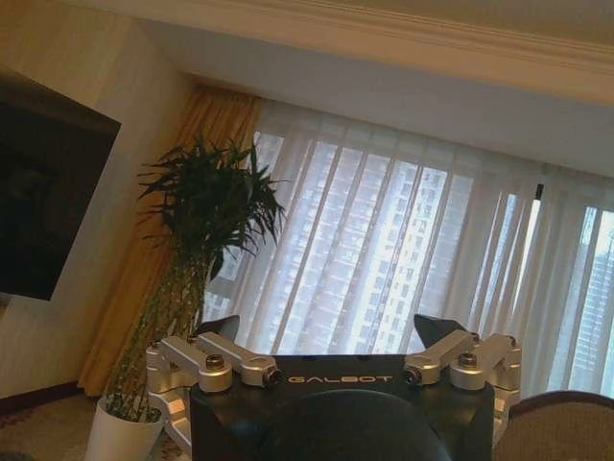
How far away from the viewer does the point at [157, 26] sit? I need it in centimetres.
206.2
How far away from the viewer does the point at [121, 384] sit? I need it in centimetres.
179.8
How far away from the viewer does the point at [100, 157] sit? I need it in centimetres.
185.5
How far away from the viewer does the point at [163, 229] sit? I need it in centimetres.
254.2
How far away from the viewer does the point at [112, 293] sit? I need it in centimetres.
253.7
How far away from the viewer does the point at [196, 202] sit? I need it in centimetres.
180.8
